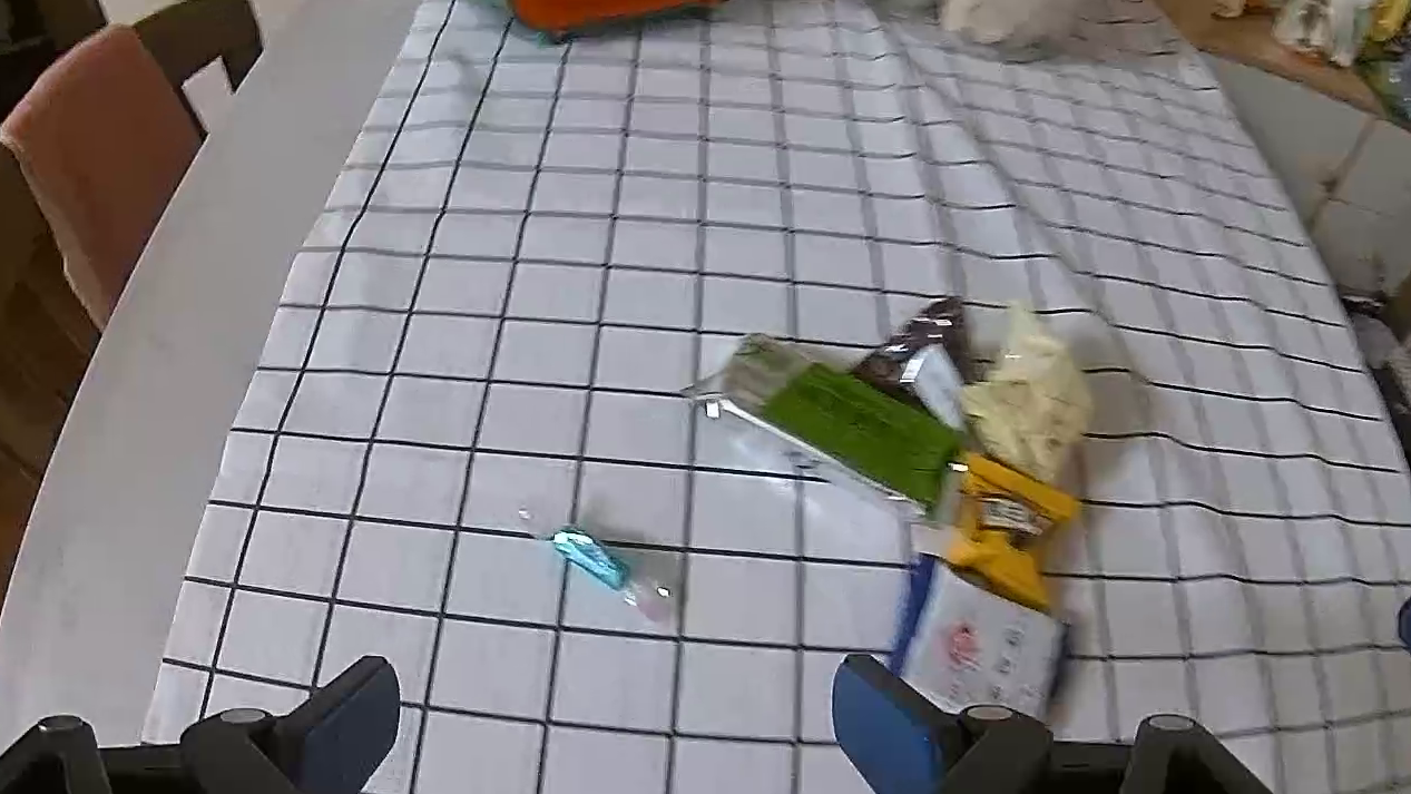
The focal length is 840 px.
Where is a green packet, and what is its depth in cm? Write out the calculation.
Position in the image: (826, 419)
Endpoints: (722, 370), (946, 480)
Size in pixels = √((946 - 722)² + (480 - 370)²) = 250 px
True size ≈ 10.7 cm
Distance = focal length × true size / size in pixels = 840 × 10.7 / 250 = 36.0 cm
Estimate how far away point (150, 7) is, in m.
0.871
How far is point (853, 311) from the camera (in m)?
0.399
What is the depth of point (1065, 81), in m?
0.519
